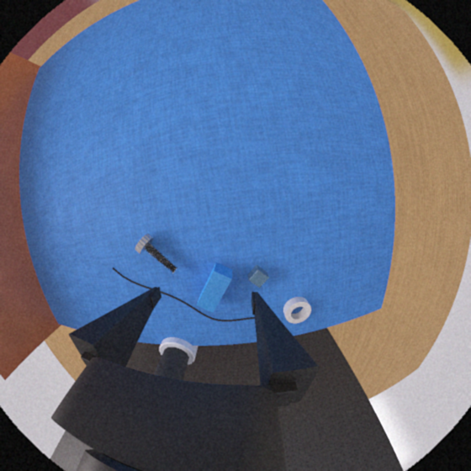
### Where do I need to move, side to side and up and down, to be pointing at the roll of tape seen at [299, 314]? In millimeters, please. Leave out the unit. Positive means left and up.
(-161, -145)

### Quick one: fingertip distance to the block seen at [257, 276]? In millimeters, please. Leave out the unit.
150

### What's the move from fingertips to pixel [79, 144], per gripper axis? In millimeters, please. Leave out the unit. Count left and up and forward as positive.
(325, 231, 156)

### Tell me whether the jaws would still fall short of the roll of tape seen at [299, 314] once pushed 200 mm along their axis.
No.

